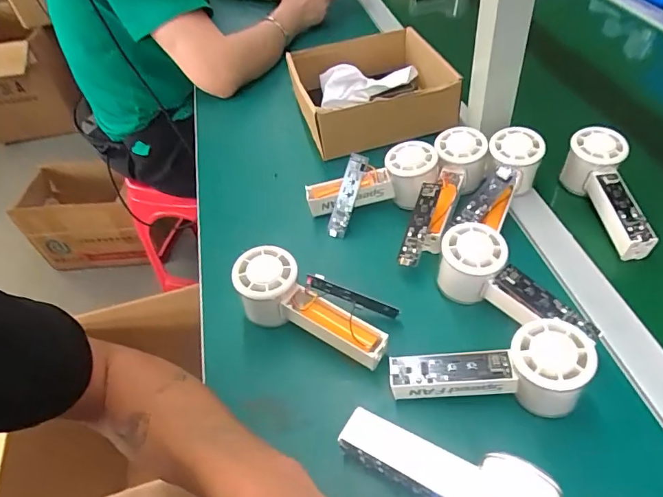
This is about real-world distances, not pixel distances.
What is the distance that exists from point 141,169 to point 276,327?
0.747m

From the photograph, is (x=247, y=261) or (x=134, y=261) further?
(x=134, y=261)

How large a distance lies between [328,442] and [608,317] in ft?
0.874

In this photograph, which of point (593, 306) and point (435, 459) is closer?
point (435, 459)

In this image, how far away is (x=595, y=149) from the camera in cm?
49.1

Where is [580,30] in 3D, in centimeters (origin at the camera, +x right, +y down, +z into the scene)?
(56.1, -49.1, 102.8)

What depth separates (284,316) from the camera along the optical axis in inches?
17.10

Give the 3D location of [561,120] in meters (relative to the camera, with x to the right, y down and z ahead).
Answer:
(0.370, -0.206, 0.734)

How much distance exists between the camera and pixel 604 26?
38.99 inches

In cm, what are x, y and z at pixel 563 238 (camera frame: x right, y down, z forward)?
(23.7, -1.0, 46.6)

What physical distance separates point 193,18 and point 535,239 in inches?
23.48

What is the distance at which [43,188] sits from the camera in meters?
1.755

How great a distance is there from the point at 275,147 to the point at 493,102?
0.299 m

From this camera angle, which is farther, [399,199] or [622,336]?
[399,199]

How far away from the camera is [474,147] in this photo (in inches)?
20.19

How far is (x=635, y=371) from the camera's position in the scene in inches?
14.47

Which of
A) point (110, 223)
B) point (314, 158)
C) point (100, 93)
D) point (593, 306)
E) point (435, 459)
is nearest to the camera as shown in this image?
point (435, 459)

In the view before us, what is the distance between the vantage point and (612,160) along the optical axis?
48.2 cm

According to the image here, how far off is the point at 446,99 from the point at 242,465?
0.481 metres

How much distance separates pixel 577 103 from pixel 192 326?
80.1 centimetres

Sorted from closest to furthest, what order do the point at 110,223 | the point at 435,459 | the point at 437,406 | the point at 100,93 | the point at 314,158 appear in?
1. the point at 435,459
2. the point at 437,406
3. the point at 314,158
4. the point at 100,93
5. the point at 110,223

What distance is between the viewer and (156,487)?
27.20 inches

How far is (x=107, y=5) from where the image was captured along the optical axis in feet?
2.499
